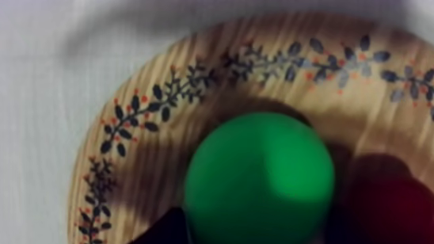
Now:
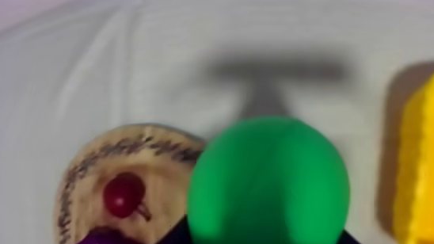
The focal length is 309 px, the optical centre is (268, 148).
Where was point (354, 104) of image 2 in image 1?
out of view
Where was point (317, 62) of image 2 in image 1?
out of view
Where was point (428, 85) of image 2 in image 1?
out of view
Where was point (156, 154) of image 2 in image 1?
[392, 96]
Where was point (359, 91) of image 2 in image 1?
out of view
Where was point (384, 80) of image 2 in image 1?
out of view
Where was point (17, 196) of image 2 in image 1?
out of view
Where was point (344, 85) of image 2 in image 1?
out of view
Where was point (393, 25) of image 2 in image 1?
out of view
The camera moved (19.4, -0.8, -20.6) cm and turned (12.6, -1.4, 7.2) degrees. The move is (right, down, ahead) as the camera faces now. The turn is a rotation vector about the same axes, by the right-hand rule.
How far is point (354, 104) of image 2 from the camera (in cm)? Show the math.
Same point in image 1: out of view, so can't triangulate
Depth by eye ≈ 34.5 cm
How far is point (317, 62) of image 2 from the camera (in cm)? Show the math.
Same point in image 1: out of view, so can't triangulate
Depth by eye ≈ 34.7 cm
